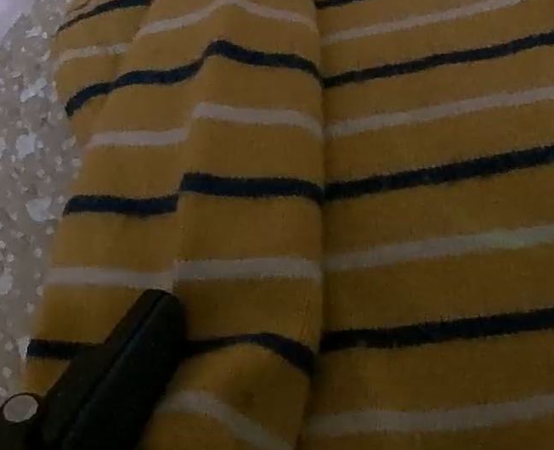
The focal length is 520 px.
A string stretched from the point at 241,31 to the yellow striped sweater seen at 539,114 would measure 87 millimeters.
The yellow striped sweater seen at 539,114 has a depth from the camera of 118 millimeters.
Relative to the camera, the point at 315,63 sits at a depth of 151 millimeters.
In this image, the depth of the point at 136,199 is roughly 133 millimeters.
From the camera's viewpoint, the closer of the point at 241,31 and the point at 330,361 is the point at 330,361.
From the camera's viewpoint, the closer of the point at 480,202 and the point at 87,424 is the point at 87,424.
